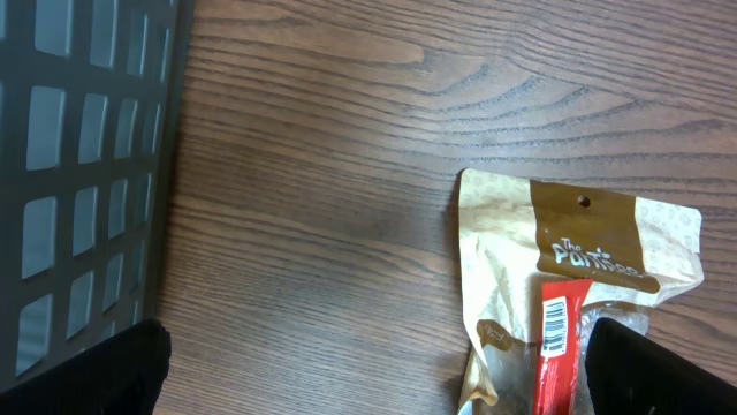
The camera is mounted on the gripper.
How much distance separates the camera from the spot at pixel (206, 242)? The spot at pixel (206, 242) sits about 25.3 cm away.
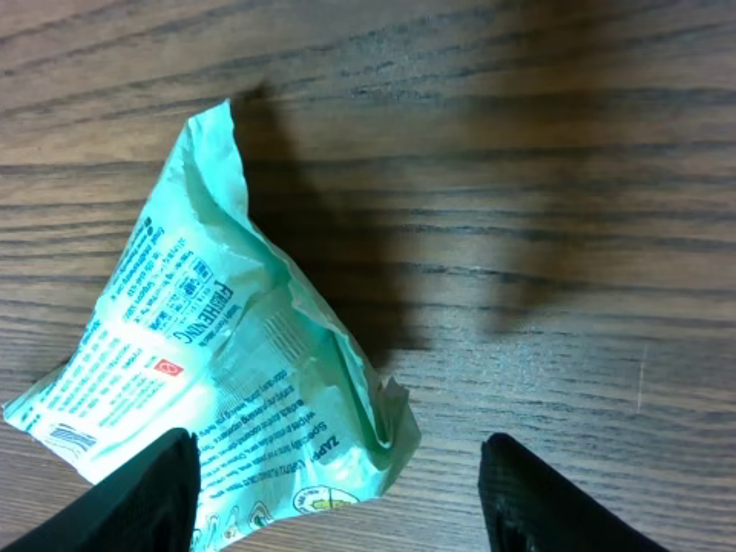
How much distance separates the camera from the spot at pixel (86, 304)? The spot at pixel (86, 304) sits about 13.4 cm away.
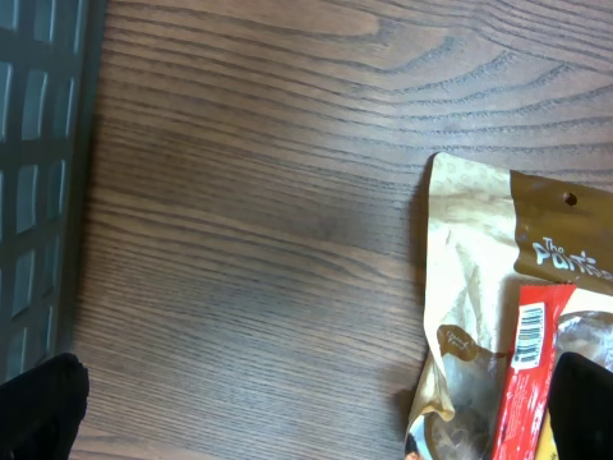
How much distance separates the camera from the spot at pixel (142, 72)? The spot at pixel (142, 72) sits about 22.7 cm away.
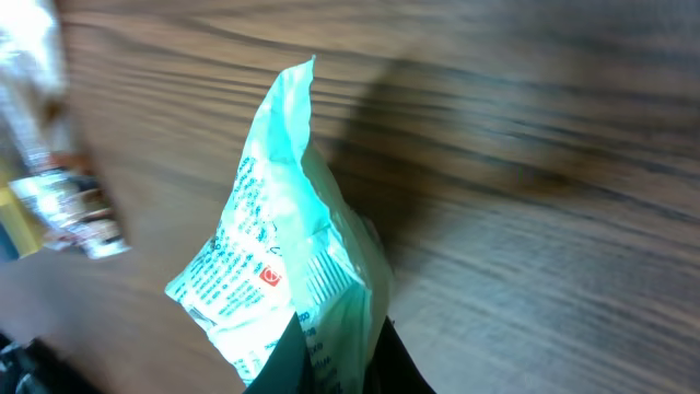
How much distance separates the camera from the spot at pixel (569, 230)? The spot at pixel (569, 230) sits about 10.2 cm away.
